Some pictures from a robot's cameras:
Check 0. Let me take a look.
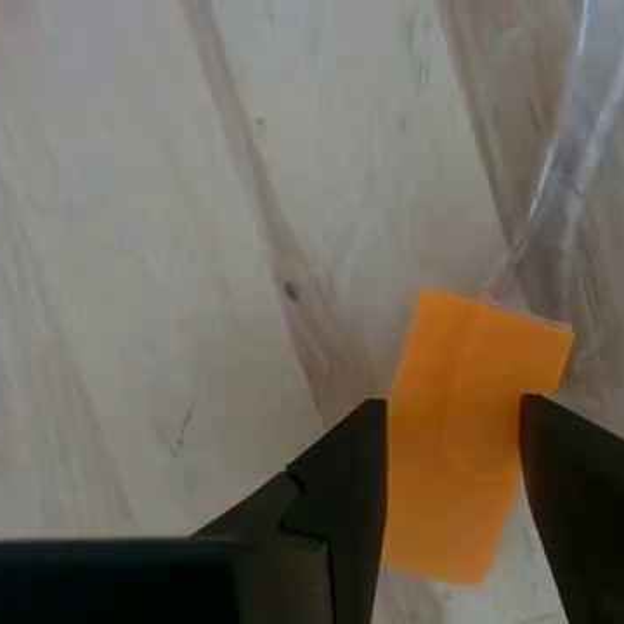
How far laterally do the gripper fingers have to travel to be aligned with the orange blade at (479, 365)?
right 6 millimetres

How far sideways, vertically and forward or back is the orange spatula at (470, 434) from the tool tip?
right 5 millimetres, down 5 millimetres, forward 2 millimetres

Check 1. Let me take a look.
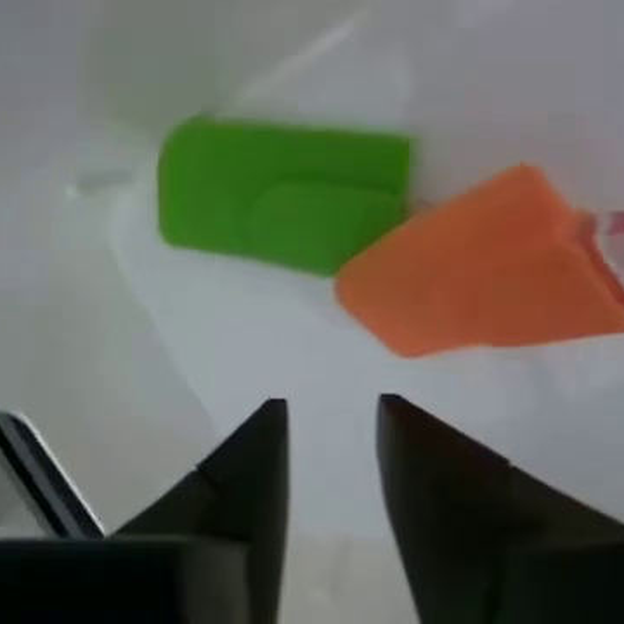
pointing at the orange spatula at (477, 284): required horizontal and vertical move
right 33 millimetres, up 21 millimetres

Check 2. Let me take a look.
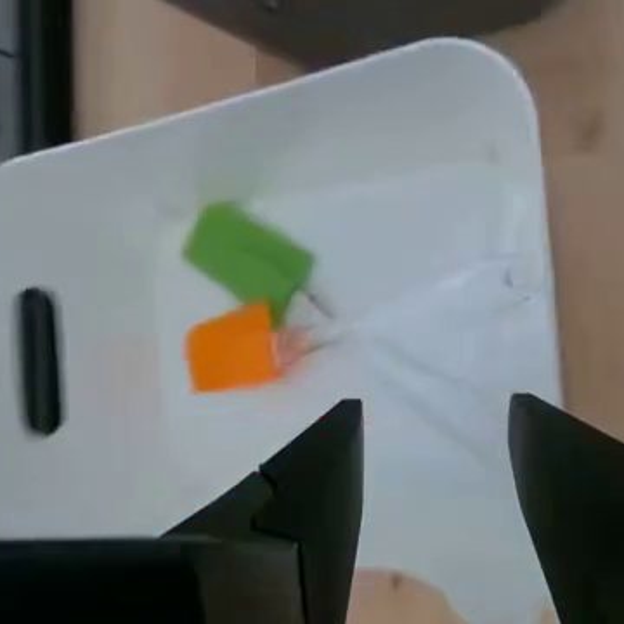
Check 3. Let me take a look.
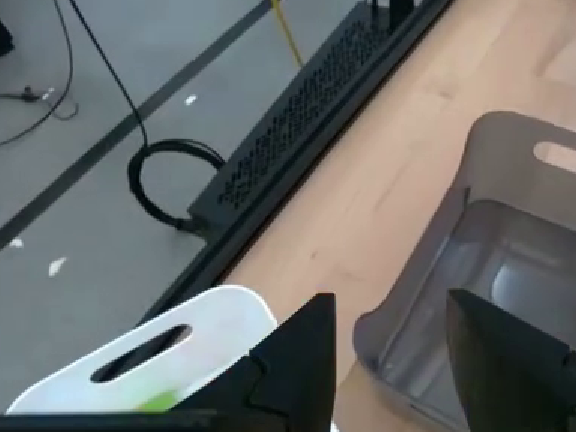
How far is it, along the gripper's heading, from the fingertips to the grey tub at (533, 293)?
about 201 millimetres

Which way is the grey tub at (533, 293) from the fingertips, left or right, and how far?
right 121 millimetres

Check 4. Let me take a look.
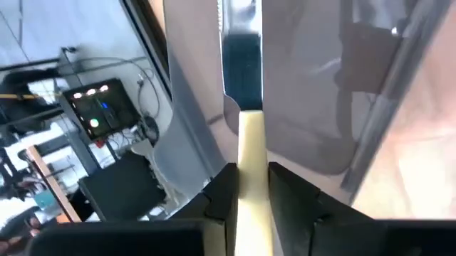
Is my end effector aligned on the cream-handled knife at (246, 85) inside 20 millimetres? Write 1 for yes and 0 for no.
0

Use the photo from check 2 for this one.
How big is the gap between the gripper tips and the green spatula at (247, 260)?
about 165 millimetres

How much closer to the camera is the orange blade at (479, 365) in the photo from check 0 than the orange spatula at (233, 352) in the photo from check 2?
139 millimetres

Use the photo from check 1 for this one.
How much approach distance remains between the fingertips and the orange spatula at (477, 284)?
about 20 millimetres

